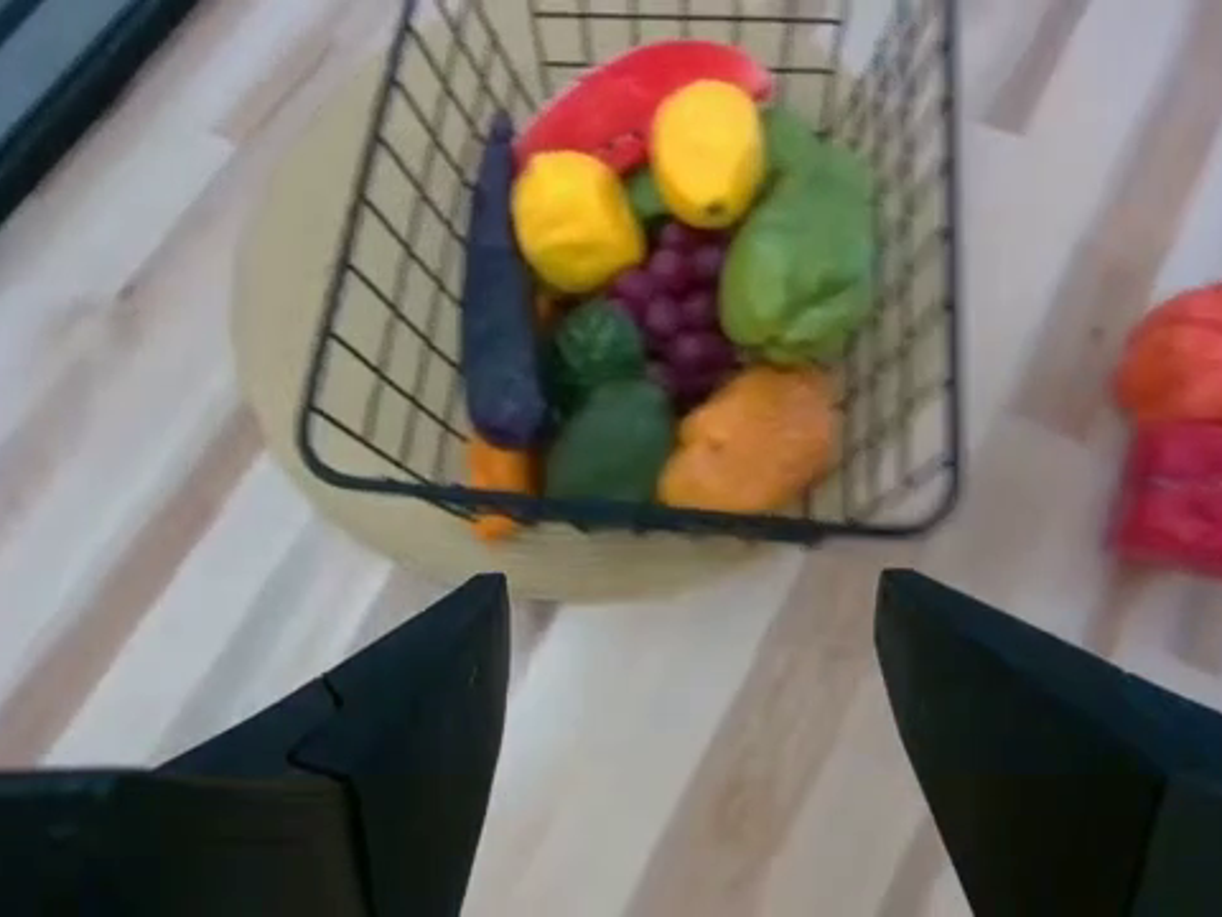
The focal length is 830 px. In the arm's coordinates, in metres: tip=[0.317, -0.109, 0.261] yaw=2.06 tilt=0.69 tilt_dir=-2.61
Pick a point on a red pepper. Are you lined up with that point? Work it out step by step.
Red pepper: pixel (1215, 475)
Spot straight below the gripper: (665, 717)
Offset right in the picture ≈ 0.211 m
Offset up in the picture ≈ 0.083 m
Picture right, in the arm's axes = (cos(yaw), sin(yaw)) = (cos(2.06), sin(2.06)) = (-0.470, 0.883)
Picture up, in the arm's axes = (-sin(yaw), cos(yaw)) = (-0.883, -0.470)
Move = offset right · picture right + offset up · picture up = 0.211 · (-0.470, 0.883) + 0.083 · (-0.883, -0.470) = (-0.172, 0.147) m
Target = tip + move = (0.317, -0.109) + (-0.172, 0.147) = (0.145, 0.038) m
Length of the move = √((-0.172)² + 0.147²) = 0.226 m
Lined up (within 0.02 m)? 0.226 ≥ 0.02, so no
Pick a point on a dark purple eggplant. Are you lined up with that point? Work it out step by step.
Dark purple eggplant: pixel (497, 291)
Spot straight below the gripper: (665, 717)
Offset right in the picture ≈ -0.070 m
Offset up in the picture ≈ 0.175 m
Picture right, in the arm's axes = (cos(yaw), sin(yaw)) = (cos(2.06), sin(2.06)) = (-0.470, 0.883)
Picture up, in the arm's axes = (-sin(yaw), cos(yaw)) = (-0.883, -0.470)
Move = offset right · picture right + offset up · picture up = -0.070 · (-0.470, 0.883) + 0.175 · (-0.883, -0.470) = (-0.122, -0.144) m
Target = tip + move = (0.317, -0.109) + (-0.122, -0.144) = (0.195, -0.253) m
Length of the move = √((-0.122)² + (-0.144)²) = 0.189 m
Lined up (within 0.02 m)? 0.189 ≥ 0.02, so no
